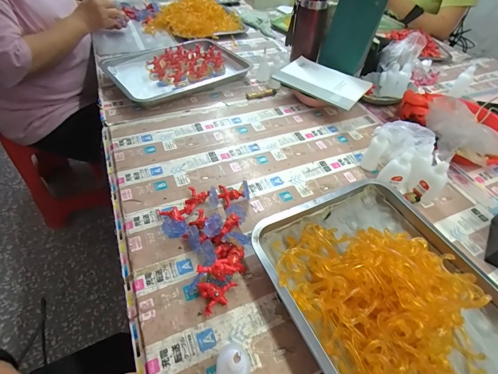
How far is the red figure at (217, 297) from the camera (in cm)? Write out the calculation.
Edges: (197, 285), (237, 285)
Real size ≈ 4.9 cm
Apparent size = 237 - 197 = 40 px
Focal length ≈ 270 px
Distance = focal length × real size / apparent size = 270 × 4.9 / 40 = 33.1 cm
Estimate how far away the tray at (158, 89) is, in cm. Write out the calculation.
Edges: (115, 85), (242, 58)
Real size ≈ 36.9 cm
Apparent size = √((242 - 115)² + (85 - 58)²) = 130 px
Distance = focal length × real size / apparent size = 270 × 36.9 / 130 = 76.6 cm
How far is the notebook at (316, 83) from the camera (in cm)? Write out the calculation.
Edges: (283, 67), (360, 98)
Real size ≈ 19.8 cm
Apparent size = √((360 - 283)² + (98 - 67)²) = 83 px
Distance = focal length × real size / apparent size = 270 × 19.8 / 83 = 64.4 cm
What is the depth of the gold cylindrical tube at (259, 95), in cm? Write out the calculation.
Edges: (245, 97), (276, 91)
Real size ≈ 8.2 cm
Apparent size = √((276 - 245)² + (97 - 91)²) = 32 px
Distance = focal length × real size / apparent size = 270 × 8.2 / 32 = 69.2 cm
